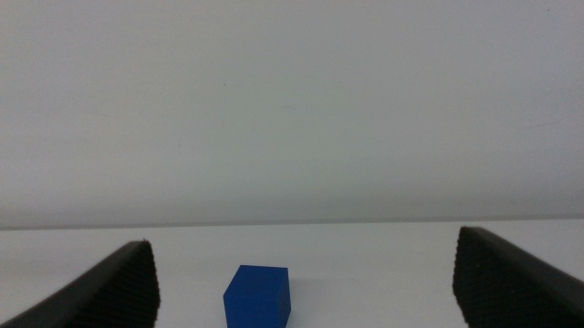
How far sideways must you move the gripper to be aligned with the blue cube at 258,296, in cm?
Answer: Looks like 3.5 cm left.
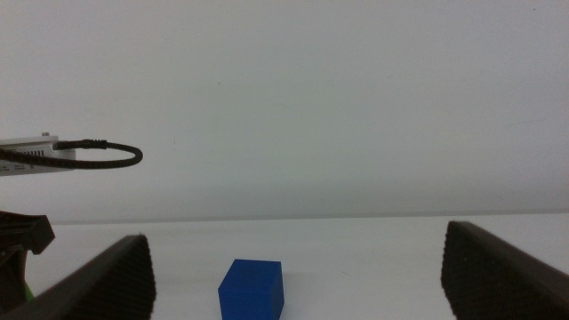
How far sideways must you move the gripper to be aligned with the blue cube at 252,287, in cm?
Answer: Looks like 3.6 cm left.
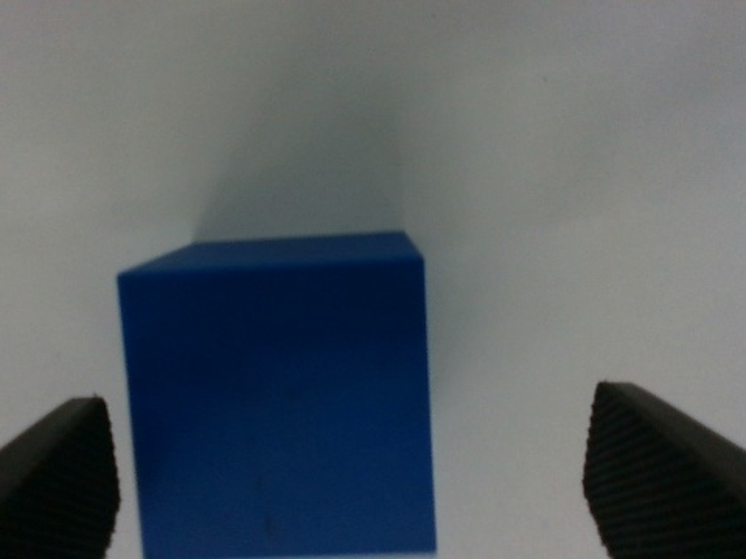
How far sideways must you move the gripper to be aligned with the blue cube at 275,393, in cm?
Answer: Looks like 1.4 cm left.
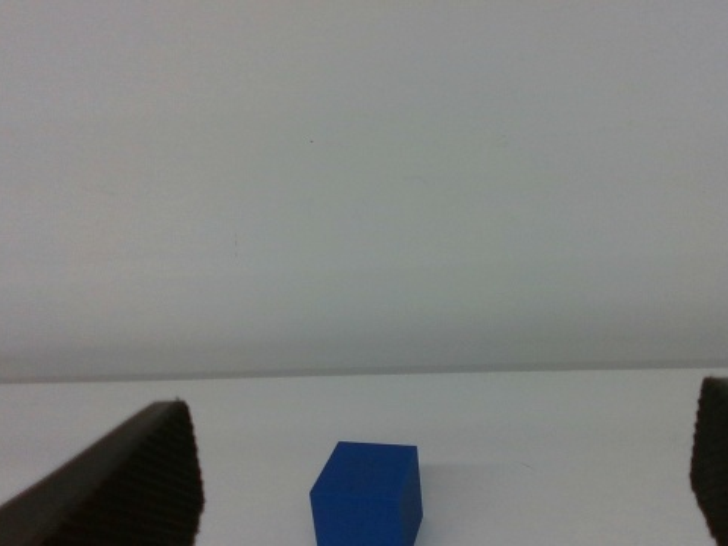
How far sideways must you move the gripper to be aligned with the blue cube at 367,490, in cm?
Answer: Looks like 3.6 cm left.
